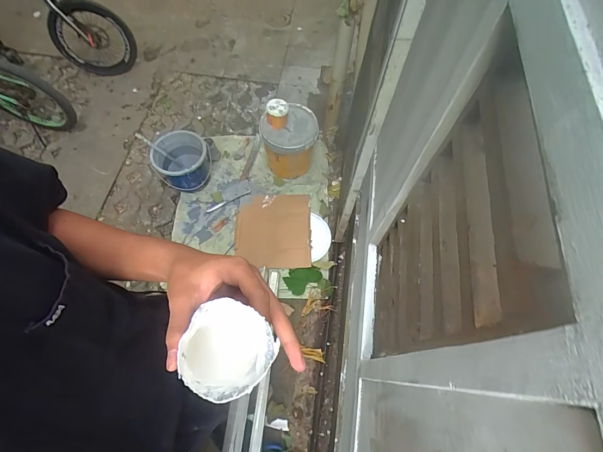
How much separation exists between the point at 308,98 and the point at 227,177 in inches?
32.37

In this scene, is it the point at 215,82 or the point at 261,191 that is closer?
the point at 261,191

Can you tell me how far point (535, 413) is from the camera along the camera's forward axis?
0.245 metres

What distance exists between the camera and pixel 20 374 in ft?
0.779

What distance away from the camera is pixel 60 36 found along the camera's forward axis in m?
1.772

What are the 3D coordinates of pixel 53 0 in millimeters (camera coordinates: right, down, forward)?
(-1265, -1147, 1590)

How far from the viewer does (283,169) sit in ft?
5.716

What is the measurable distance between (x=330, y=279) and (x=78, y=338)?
134.3cm

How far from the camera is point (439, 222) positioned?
53.7cm

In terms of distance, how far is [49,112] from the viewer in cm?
172.0

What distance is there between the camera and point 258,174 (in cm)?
178.2

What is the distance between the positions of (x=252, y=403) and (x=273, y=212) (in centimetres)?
90.4

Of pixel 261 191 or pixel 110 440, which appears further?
pixel 261 191

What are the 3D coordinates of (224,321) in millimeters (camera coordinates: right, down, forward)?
(-64, 79, 260)

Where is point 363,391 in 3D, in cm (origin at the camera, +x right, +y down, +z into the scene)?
(17.0, 45.6, 86.2)

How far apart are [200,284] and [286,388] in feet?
4.119

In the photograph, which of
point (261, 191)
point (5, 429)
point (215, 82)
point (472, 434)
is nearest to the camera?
point (5, 429)

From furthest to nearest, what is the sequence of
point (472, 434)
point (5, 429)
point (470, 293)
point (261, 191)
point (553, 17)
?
1. point (261, 191)
2. point (470, 293)
3. point (472, 434)
4. point (553, 17)
5. point (5, 429)

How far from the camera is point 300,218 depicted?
1.692 meters

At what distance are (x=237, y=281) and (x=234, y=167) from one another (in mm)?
1608

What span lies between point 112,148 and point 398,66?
1716 mm

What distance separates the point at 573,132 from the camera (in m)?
0.242

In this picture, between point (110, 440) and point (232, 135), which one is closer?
point (110, 440)
